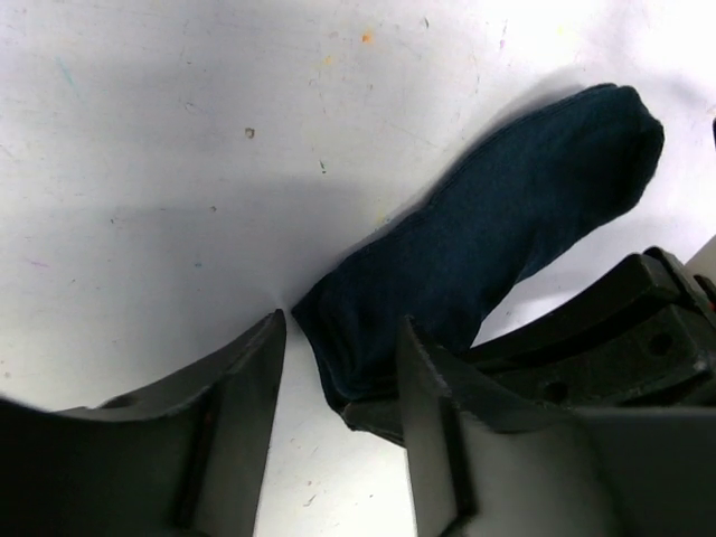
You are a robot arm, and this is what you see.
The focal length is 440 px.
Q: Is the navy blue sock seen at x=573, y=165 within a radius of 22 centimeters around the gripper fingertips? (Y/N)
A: Y
